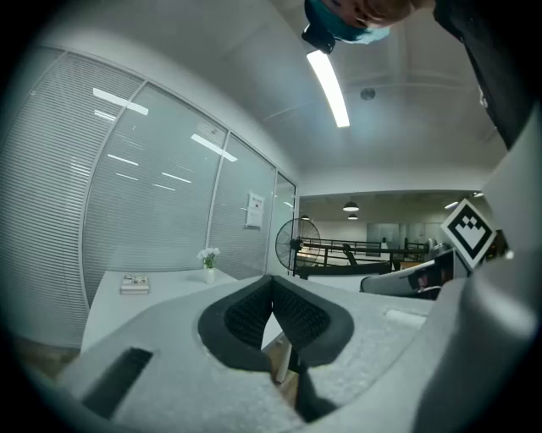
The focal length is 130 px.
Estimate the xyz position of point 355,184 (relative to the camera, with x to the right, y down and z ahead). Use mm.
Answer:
(1836, -681, 2494)

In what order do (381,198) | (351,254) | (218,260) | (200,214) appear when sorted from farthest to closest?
(381,198), (351,254), (218,260), (200,214)

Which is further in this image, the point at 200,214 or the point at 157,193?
the point at 200,214

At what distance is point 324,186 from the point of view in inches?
112.94

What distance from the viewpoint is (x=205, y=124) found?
3.730ft

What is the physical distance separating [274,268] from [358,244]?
257.64 inches

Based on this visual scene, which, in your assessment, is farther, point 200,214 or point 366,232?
point 366,232

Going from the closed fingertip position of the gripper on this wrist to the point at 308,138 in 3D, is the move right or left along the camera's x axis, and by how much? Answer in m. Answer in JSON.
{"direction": "right", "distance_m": 0.749}

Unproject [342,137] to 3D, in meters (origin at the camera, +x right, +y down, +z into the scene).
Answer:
(1.403, -1.560, 2.125)

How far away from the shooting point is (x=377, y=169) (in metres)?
2.264

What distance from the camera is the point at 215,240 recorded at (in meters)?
1.324

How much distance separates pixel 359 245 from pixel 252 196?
7.449 metres

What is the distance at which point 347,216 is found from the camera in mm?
6372

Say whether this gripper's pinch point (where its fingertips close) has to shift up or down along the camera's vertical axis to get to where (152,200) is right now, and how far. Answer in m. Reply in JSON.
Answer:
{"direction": "up", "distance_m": 0.179}

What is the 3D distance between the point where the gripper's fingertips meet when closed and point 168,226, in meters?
1.210

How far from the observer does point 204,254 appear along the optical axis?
852 mm

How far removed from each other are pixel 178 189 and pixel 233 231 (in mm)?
777

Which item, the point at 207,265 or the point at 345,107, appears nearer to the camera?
the point at 207,265

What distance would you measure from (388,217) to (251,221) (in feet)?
23.769

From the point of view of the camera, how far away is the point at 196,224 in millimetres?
1146

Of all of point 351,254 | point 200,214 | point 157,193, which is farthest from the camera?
point 351,254

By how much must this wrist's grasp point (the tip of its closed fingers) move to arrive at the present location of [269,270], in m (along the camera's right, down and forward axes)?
(-0.049, 0.943, 2.105)

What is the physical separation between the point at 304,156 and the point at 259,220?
2.040 meters

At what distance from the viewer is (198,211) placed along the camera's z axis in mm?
1159

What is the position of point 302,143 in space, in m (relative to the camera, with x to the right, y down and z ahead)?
(0.664, -1.565, 2.511)

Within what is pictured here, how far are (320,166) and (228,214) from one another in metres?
2.652

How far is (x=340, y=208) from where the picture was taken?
6.565 metres
